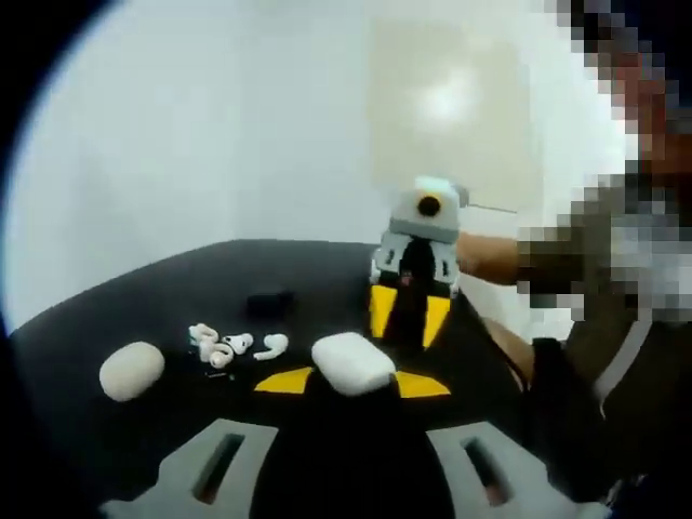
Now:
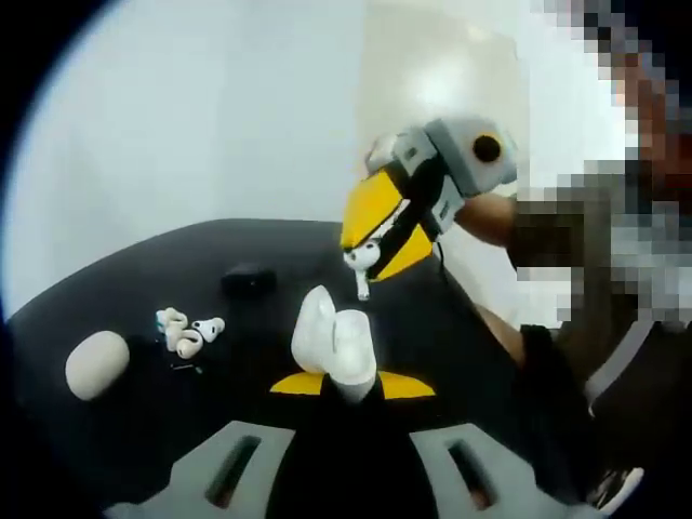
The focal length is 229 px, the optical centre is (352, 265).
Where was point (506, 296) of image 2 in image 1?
[521, 307]
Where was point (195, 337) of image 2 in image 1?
[226, 350]
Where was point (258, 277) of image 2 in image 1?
[281, 297]
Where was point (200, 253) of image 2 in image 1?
[223, 273]
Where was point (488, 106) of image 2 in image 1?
[493, 118]
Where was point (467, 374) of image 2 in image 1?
[469, 381]
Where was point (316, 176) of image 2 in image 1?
[331, 196]
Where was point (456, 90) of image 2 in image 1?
[462, 104]
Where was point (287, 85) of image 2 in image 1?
[298, 108]
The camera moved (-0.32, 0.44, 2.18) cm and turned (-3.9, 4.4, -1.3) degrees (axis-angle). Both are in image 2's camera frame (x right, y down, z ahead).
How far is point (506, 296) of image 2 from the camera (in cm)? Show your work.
Match in image 1: (521, 307)
Lens distortion: too large to triangulate
Depth: about 74.2 cm
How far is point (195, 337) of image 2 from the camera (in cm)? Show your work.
Match in image 1: (226, 350)
Lens distortion: too large to triangulate
Depth: about 12.7 cm
